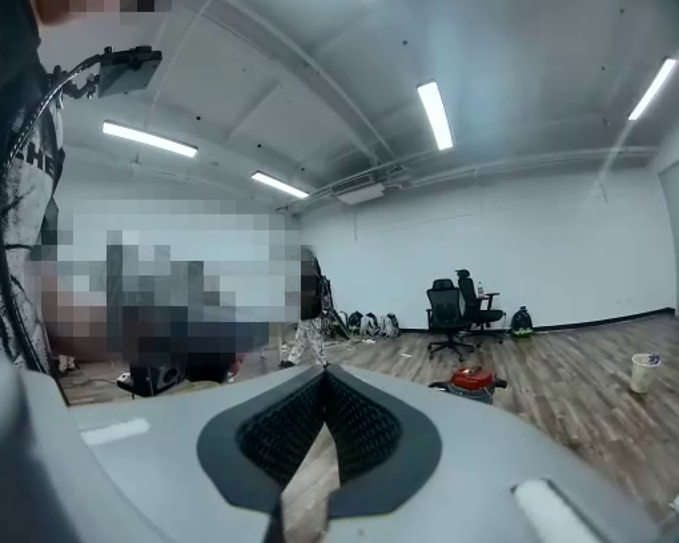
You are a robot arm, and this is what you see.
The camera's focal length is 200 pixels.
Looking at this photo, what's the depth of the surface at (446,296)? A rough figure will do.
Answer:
3.0m
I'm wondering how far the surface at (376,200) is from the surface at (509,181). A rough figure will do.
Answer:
2.7m
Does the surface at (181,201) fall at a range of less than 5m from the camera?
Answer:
yes
